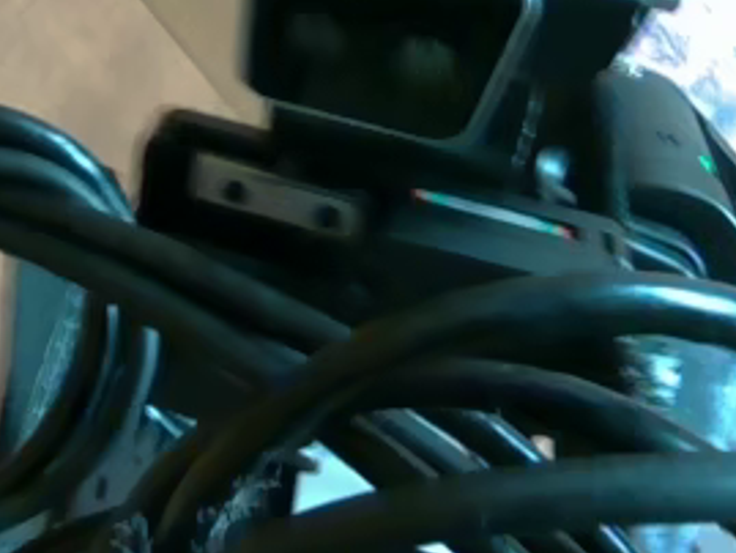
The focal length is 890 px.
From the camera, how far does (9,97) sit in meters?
0.611

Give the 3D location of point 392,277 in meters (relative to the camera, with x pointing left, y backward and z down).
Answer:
(-0.004, -0.174, 0.000)

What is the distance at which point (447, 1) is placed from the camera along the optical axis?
0.130 meters

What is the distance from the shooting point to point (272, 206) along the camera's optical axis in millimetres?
170

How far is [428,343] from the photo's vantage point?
0.300ft

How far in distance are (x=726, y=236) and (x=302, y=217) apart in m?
0.128

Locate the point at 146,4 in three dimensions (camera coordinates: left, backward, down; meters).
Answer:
(0.215, -0.836, -0.266)

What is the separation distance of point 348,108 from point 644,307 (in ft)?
0.243

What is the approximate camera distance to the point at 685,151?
9.95 inches

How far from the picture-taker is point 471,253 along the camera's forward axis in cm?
17.2

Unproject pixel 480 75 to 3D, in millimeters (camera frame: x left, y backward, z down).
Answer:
(-16, -141, -31)

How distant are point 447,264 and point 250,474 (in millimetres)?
89

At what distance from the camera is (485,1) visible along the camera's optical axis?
0.423 feet

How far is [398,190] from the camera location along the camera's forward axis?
18.1cm

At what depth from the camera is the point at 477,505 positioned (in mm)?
83

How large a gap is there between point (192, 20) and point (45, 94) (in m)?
0.240
